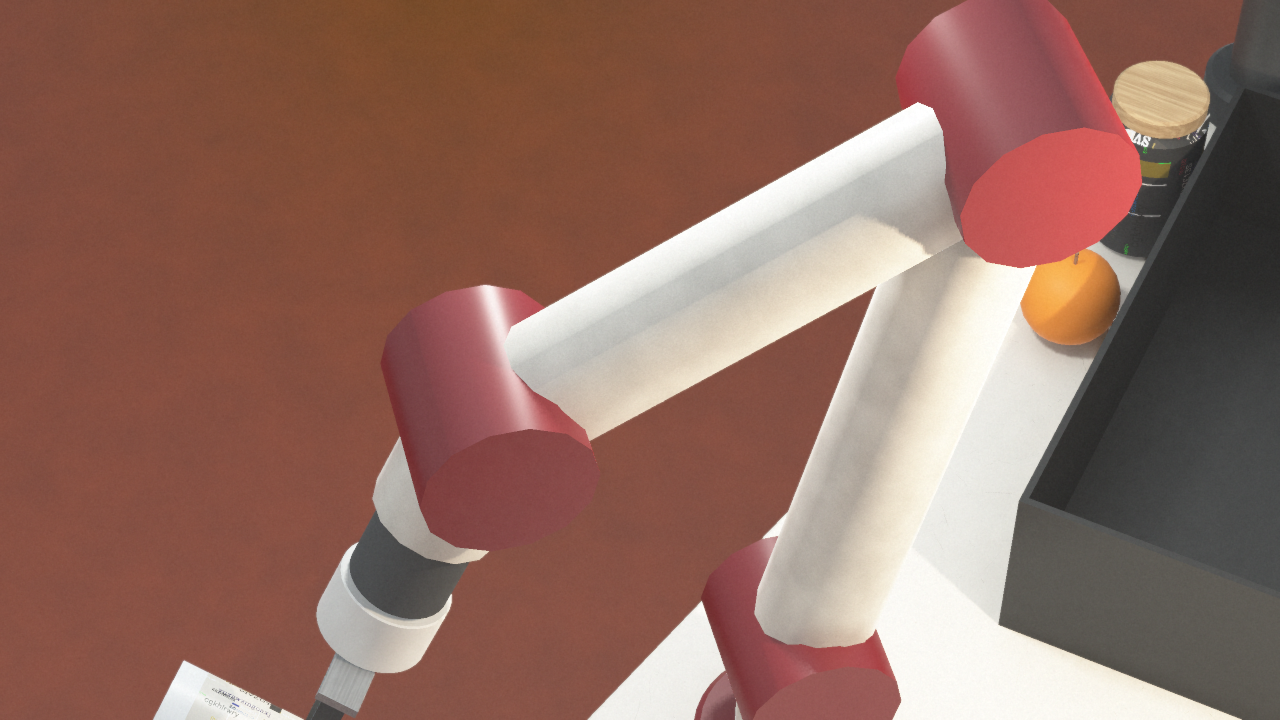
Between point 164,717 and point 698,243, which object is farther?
point 164,717

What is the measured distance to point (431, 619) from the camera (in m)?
1.511

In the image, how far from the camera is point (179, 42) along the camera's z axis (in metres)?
3.160

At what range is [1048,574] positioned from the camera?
1751 mm

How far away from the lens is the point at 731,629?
1638 mm

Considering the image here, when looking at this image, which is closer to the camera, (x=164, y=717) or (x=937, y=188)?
(x=937, y=188)

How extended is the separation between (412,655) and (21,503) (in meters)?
1.297

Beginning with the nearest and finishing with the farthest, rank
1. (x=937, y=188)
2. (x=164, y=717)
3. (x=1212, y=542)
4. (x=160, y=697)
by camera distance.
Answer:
(x=937, y=188) < (x=164, y=717) < (x=1212, y=542) < (x=160, y=697)

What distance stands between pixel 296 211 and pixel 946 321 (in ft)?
5.395

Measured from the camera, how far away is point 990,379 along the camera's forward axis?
1941 millimetres

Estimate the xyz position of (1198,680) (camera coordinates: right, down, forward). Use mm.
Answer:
(331, 190, 1755)

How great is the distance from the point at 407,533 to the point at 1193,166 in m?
0.727

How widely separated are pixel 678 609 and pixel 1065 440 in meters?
0.935

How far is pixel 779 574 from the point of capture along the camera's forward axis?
1593 mm

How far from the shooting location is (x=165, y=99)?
3.101m

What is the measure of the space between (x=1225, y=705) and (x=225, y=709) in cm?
59.6

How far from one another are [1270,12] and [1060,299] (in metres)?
0.273

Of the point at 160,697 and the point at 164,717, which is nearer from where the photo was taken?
the point at 164,717

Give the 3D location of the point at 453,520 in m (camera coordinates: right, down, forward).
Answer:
(-0.090, 0.077, 1.420)

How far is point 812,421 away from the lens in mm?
2812

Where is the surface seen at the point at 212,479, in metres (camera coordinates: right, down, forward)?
(-0.399, 0.111, 2.758)

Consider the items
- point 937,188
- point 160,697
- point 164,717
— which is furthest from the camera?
point 160,697

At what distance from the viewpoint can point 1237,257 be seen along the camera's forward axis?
6.603 feet
